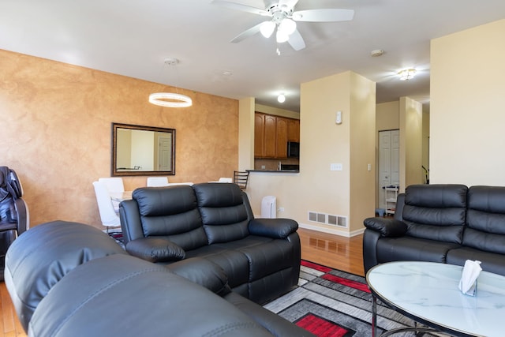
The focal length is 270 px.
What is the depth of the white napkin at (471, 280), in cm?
150.9
